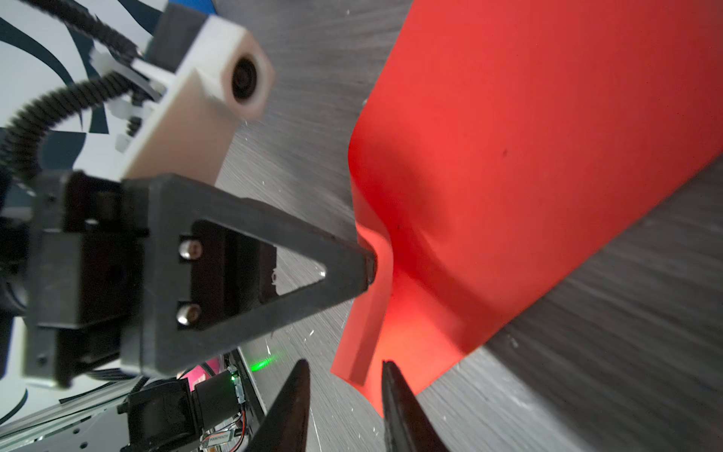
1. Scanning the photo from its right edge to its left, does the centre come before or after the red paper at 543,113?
After
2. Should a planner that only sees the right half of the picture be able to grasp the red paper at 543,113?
Yes
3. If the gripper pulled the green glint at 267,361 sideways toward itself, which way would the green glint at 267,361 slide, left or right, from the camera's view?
Right
